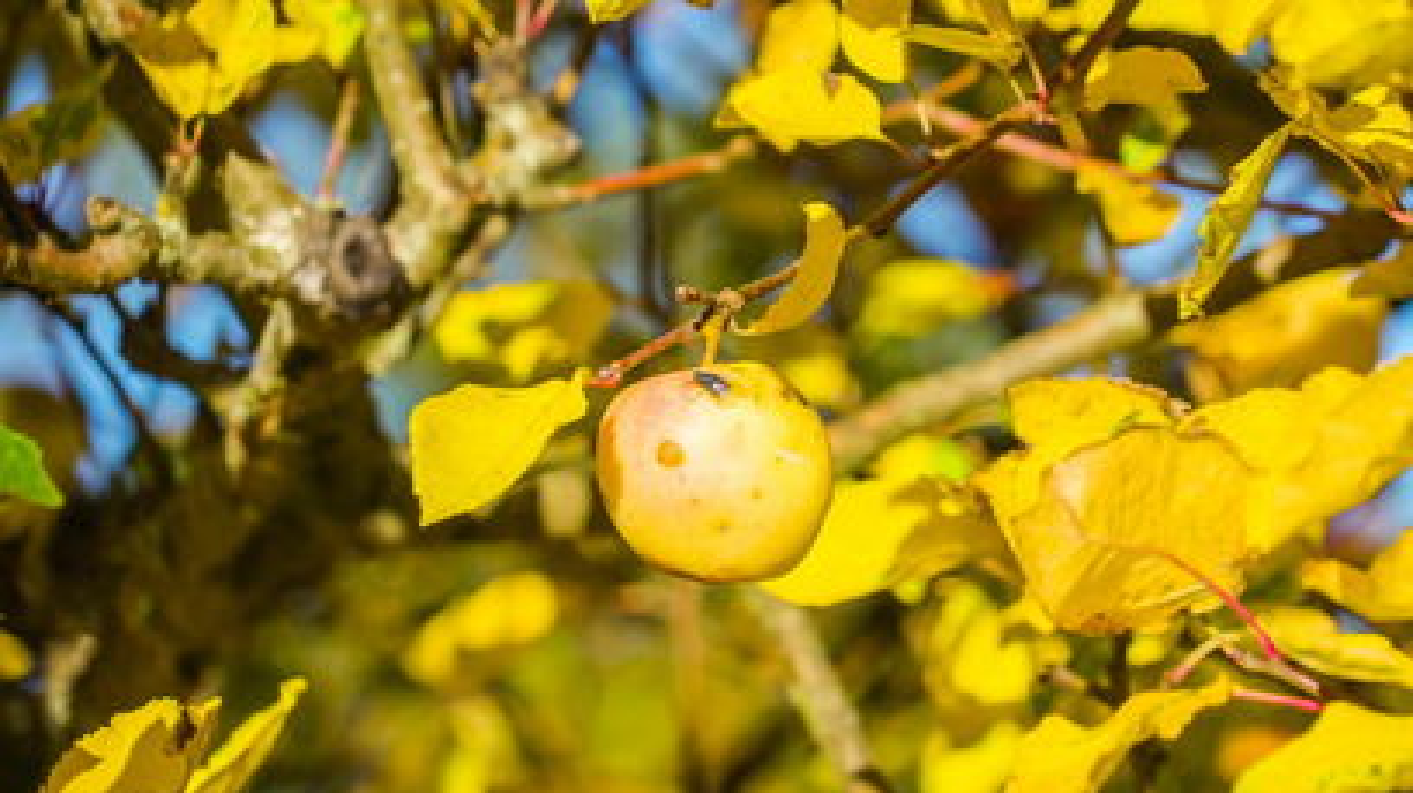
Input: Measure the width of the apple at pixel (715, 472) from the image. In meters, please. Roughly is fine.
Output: 0.06
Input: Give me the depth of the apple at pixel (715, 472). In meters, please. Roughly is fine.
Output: 0.71
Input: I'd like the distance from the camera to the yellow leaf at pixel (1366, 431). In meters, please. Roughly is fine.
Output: 0.63
